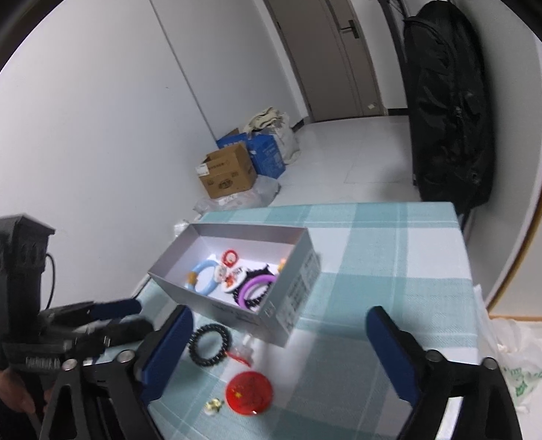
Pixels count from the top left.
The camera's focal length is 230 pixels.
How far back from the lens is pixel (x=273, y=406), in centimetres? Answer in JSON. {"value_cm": 13.8}
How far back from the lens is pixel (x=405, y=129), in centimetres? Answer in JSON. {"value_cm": 157.8}
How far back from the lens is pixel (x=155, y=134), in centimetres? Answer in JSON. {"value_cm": 103.1}
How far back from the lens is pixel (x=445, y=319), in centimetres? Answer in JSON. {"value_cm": 13.8}
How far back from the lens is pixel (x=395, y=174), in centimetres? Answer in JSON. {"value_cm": 110.1}
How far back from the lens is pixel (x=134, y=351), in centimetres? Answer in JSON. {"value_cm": 6.3}
